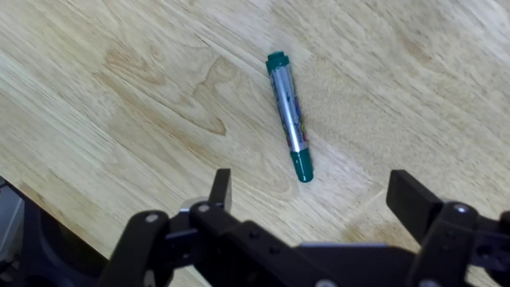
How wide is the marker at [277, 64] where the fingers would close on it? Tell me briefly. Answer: The physical width of the marker at [277, 64] comes out to 1.7 cm.
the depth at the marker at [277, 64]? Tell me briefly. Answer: The camera sees the marker at [277, 64] at a depth of 23.5 cm.
